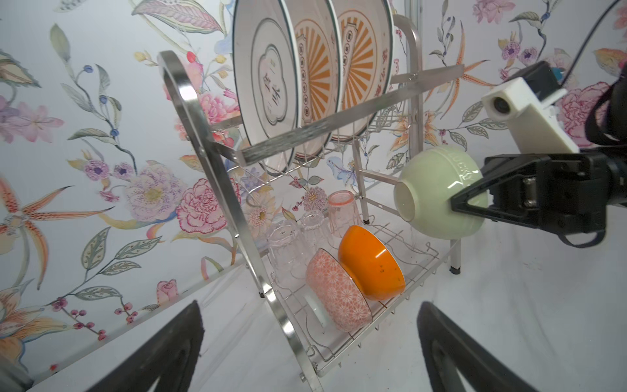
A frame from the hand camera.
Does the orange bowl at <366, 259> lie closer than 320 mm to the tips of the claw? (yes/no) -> yes
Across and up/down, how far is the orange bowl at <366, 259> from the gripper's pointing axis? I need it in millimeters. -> 81 mm to the right, then 127 mm down
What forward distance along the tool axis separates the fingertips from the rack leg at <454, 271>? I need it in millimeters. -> 237 mm
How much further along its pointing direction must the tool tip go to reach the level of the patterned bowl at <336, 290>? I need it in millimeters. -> 132 mm
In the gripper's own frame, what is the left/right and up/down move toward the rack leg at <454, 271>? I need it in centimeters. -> 27.0 cm to the right, then 22.1 cm down
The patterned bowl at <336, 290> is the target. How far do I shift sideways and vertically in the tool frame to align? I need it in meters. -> 0.035 m to the right, then 0.140 m down
